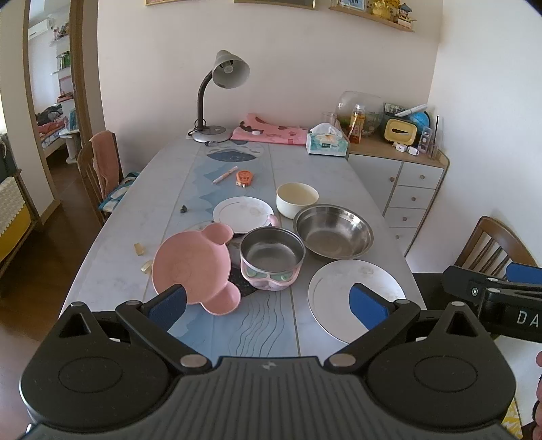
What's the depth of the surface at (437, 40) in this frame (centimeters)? Approximately 90.9 centimeters.
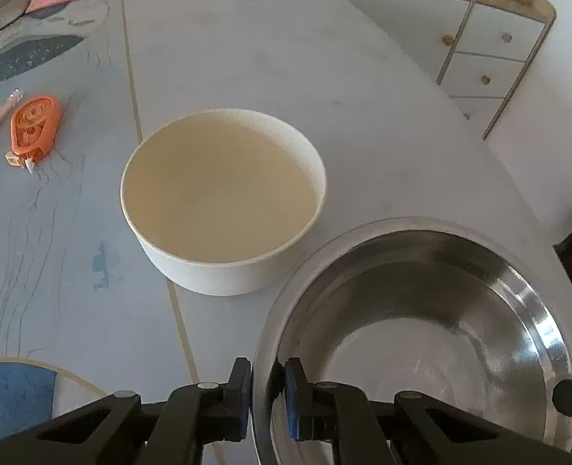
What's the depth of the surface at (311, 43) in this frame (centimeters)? Approximately 39.9 centimeters.
